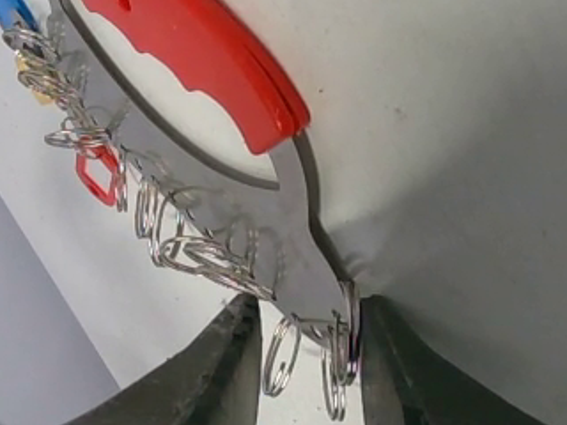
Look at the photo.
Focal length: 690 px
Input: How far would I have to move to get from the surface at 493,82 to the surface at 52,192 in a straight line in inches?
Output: about 14.0 inches
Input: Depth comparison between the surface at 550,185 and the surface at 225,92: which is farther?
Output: the surface at 225,92
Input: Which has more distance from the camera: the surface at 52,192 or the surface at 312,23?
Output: the surface at 52,192
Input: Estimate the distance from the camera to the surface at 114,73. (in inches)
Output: about 8.2 inches
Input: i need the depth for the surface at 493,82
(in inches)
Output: about 3.5 inches
